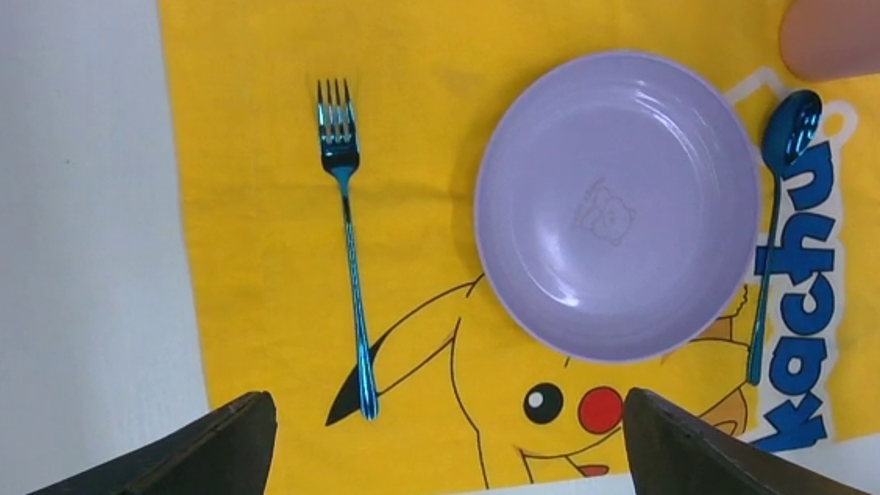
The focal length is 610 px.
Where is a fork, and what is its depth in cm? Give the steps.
Position in the image: (336, 116)
Edges: (331, 81), (373, 417)
Span in pixels = sqrt((373 - 331)^2 + (417 - 81)^2) = 339 px
Real span: about 21.6 cm
Distance = focal length * real span / span in pixels = 610 * 21.6 / 339 = 38.9 cm
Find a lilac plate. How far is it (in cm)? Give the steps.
Position in the image: (617, 208)
Edges: (617, 52), (617, 361)
Span in pixels = 361 - 52 = 309 px
Real span: about 19.8 cm
Distance = focal length * real span / span in pixels = 610 * 19.8 / 309 = 39.1 cm
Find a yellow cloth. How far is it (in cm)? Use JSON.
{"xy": [437, 36], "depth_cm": 38.2}
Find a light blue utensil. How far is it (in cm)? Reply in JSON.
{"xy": [794, 122], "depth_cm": 40.8}
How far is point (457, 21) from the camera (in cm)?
38.2
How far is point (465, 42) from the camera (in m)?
0.385
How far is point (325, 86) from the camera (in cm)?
37.5
